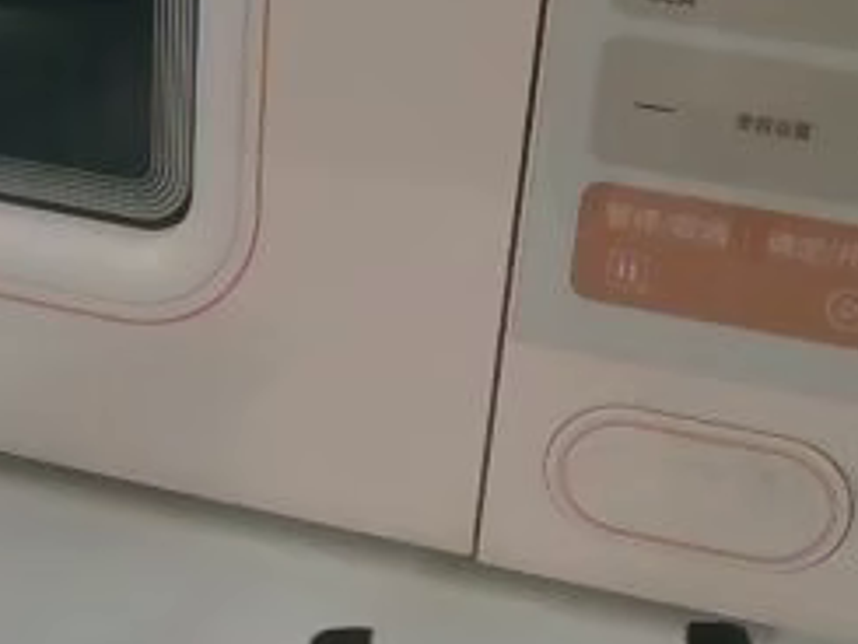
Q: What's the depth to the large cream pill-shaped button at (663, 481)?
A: About 26.3 cm.
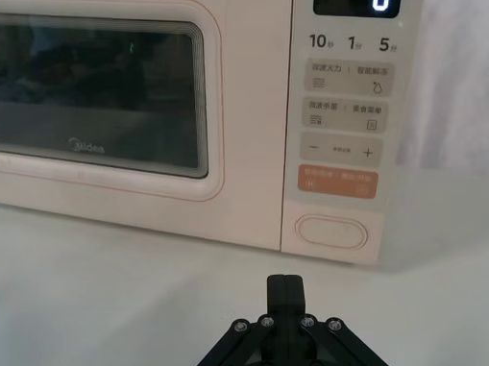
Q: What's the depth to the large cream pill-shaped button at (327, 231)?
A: About 30.8 cm.
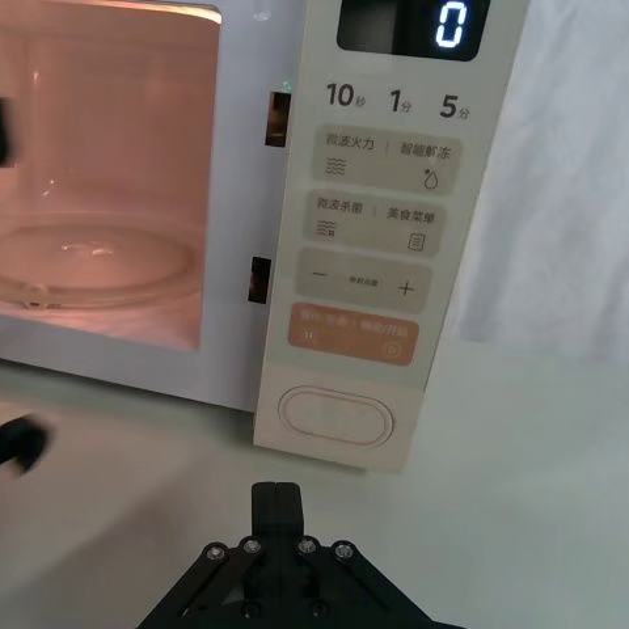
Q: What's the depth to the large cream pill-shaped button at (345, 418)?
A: About 26.2 cm.
